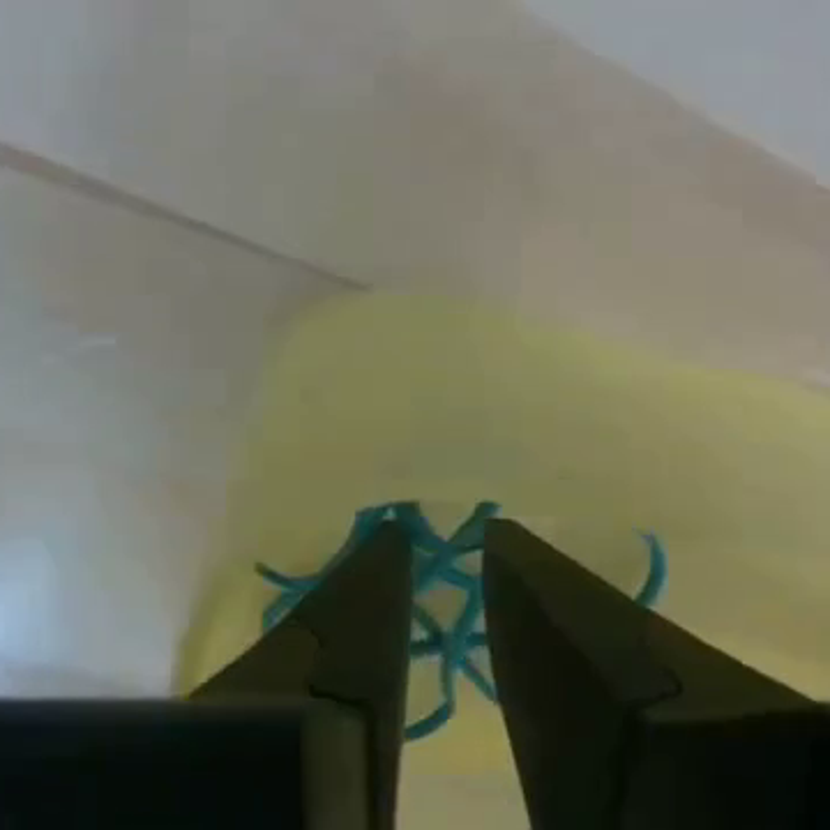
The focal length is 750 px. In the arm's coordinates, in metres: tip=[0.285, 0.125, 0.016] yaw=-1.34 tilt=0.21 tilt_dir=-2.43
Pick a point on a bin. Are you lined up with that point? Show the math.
Bin: at (743, 531)
Spot straight below the gripper: (419, 441)
Gap right in the image ≈ 0.070 m
Gap up in the image ≈ -0.027 m
Image right, in the arm's axes = (cos(yaw), sin(yaw)) = (cos(-1.34), sin(-1.34)) = (0.229, -0.973)
Image up, in the arm's axes = (-sin(yaw), cos(yaw)) = (0.973, 0.229)
Move = gap right * image right + gap up * image up = 0.070 * (0.229, -0.973) + (-0.027) * (0.973, 0.229) = (-0.010, -0.074) m
Target = tip + move = (0.285, 0.125) + (-0.010, -0.074) = (0.275, 0.051) m
Length of the move = sqrt((-0.010)^2 + (-0.074)^2) = 0.075 m
Lined up (within 0.02 m)? 0.075 >= 0.02, so no
